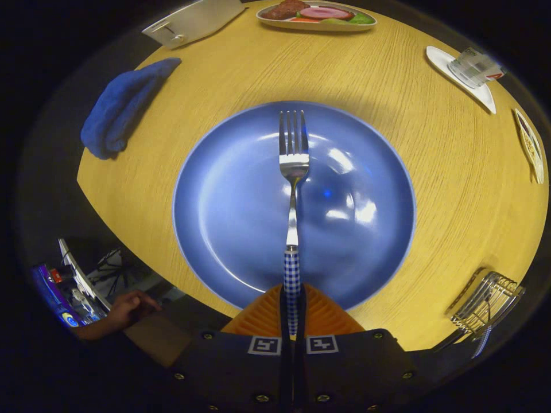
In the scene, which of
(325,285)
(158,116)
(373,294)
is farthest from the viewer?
(158,116)

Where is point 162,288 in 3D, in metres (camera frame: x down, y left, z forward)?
(0.417, 0.530, 0.669)

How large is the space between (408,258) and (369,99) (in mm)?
191

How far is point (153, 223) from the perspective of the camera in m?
0.21

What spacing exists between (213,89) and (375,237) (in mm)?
264

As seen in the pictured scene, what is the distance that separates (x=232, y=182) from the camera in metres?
0.17

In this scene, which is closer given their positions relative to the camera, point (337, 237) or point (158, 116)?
point (337, 237)

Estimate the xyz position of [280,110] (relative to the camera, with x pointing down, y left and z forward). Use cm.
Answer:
(-9.3, -0.2, 14.1)

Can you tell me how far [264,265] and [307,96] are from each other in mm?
199

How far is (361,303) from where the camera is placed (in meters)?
0.13

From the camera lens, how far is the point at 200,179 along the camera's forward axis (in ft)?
0.55

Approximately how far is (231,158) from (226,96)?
0.10 metres

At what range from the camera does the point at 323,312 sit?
0.291ft

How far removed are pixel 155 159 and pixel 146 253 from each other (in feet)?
0.49

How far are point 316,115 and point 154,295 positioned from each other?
2.910 ft

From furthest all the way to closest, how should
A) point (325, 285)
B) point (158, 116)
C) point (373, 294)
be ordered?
point (158, 116) > point (325, 285) > point (373, 294)

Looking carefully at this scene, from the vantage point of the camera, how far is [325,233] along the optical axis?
6.12 inches

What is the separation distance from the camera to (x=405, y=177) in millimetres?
122

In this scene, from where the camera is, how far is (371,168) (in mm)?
141

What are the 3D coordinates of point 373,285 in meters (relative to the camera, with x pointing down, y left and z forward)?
(0.077, -0.082, 0.130)

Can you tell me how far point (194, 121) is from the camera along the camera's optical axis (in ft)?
0.63
